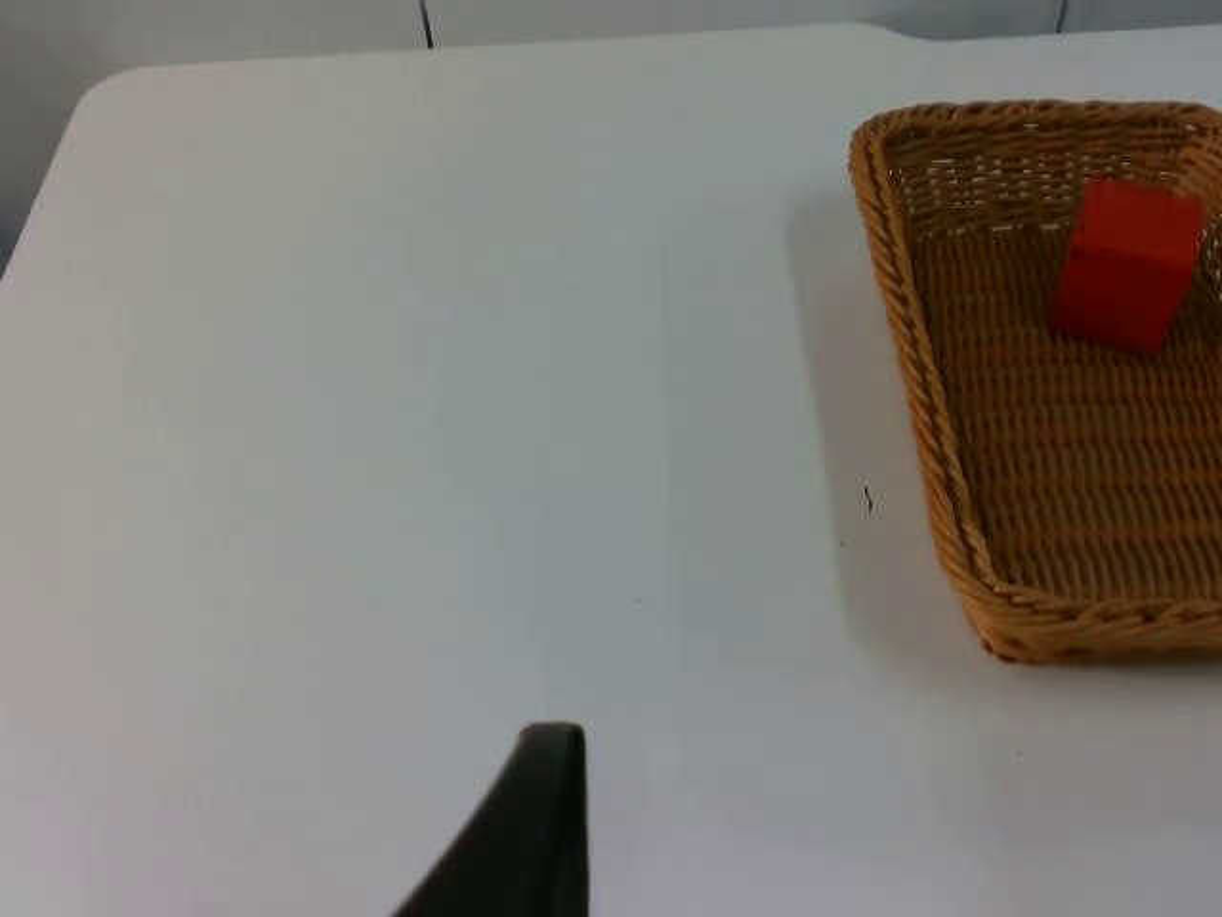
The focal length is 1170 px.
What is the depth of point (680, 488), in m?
0.52
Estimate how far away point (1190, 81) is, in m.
0.69
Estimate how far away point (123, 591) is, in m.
0.50
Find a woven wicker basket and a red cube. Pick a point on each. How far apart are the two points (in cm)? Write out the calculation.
Woven wicker basket: at (1072, 453), depth ~ 50.1 cm
Red cube: at (1131, 262), depth ~ 49.8 cm
Offset across the image ~ 8.4 cm
Depth offset = 50.1 - 49.8 = 0.3 cm
Straight-line distance = sqrt(offset across the image**2 + depth offset**2) = sqrt(8.4**2 + 0.3**2) = 8.4 cm
